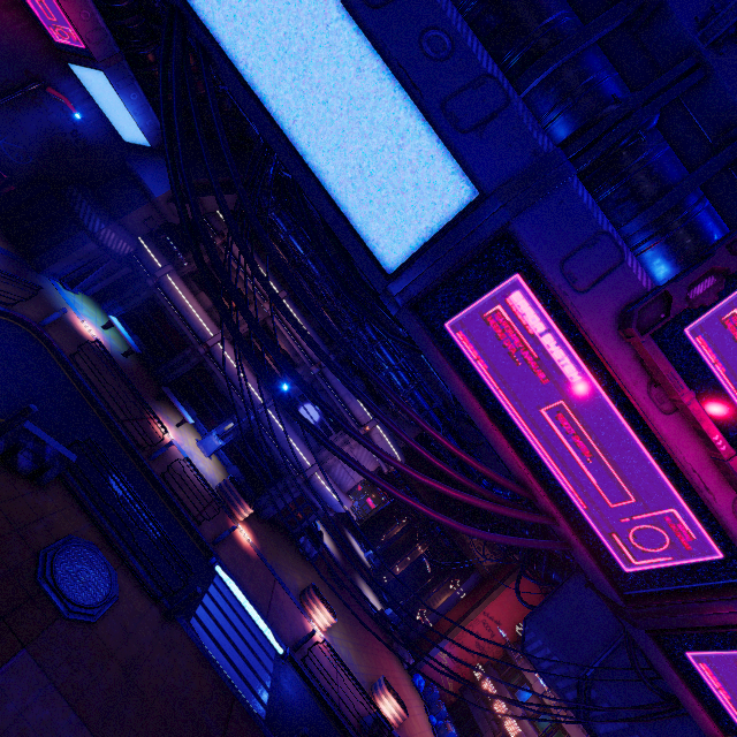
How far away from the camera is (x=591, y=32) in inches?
156

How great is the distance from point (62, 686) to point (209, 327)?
17857 millimetres

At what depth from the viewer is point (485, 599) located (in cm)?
3002

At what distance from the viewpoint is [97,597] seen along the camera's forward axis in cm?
857

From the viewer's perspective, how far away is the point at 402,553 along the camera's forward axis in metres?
44.9

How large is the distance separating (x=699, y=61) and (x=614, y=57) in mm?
1027

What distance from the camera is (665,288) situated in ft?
11.1

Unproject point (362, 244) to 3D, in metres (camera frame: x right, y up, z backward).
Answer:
(-0.08, 1.49, -4.44)

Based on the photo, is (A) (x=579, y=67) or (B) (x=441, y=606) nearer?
(A) (x=579, y=67)

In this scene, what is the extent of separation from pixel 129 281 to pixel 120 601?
19.7 meters

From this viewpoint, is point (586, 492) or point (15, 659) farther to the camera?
point (15, 659)

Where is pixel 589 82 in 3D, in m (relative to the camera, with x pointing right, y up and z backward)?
(2.45, 3.18, -4.09)

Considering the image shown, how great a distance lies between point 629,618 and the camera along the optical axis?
15.2 feet

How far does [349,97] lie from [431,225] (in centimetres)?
163

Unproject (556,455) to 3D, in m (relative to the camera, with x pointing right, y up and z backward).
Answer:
(2.24, -1.03, -4.38)

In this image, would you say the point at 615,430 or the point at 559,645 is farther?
the point at 559,645

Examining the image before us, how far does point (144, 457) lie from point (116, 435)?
134 centimetres

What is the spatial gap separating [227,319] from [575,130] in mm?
4563

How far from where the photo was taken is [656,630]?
4.52 m

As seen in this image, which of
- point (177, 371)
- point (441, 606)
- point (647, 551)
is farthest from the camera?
point (441, 606)

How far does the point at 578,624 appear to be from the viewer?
1195 cm

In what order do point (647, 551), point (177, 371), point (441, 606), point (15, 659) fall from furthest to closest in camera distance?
point (441, 606) → point (177, 371) → point (15, 659) → point (647, 551)

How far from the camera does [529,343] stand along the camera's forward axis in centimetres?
406
